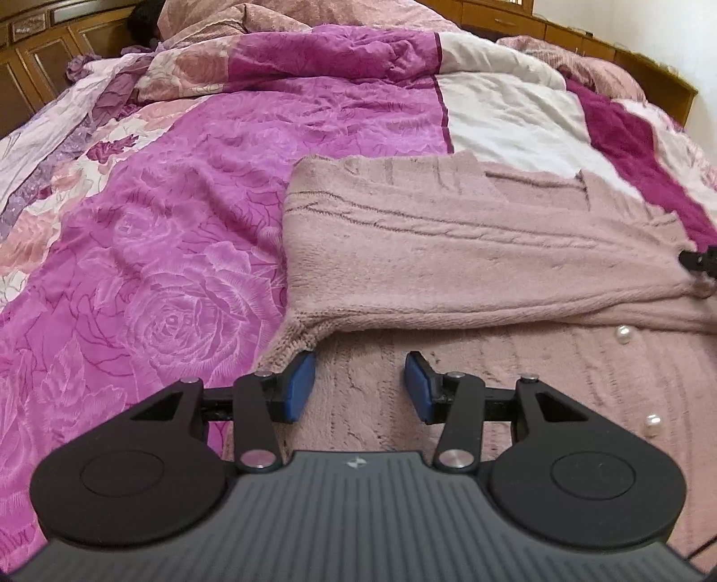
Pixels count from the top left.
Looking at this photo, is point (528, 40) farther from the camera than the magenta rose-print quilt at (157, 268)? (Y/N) Y.
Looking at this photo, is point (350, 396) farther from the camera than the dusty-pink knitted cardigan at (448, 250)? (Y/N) N.
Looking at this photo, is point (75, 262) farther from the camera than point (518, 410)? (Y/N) Y.
